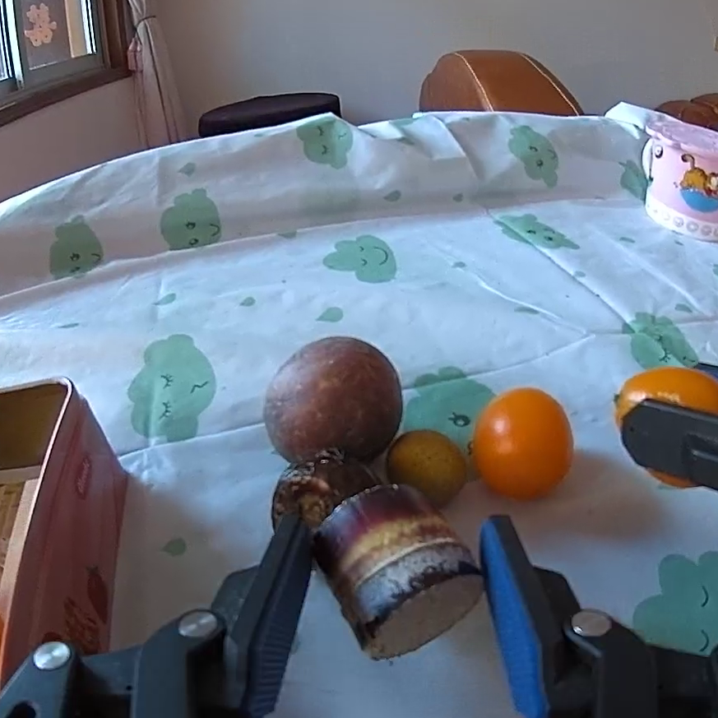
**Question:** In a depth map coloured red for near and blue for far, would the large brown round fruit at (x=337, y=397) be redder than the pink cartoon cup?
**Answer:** yes

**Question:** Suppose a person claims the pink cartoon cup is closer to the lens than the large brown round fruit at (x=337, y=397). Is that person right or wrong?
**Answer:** wrong

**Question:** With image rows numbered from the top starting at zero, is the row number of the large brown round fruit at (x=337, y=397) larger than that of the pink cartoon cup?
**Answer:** yes

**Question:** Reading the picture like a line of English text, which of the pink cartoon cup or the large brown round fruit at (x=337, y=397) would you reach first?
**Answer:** the large brown round fruit

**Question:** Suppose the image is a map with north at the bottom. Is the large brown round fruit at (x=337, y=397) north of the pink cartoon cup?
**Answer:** yes

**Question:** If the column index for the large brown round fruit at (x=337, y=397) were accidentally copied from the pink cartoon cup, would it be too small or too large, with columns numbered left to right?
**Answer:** too large

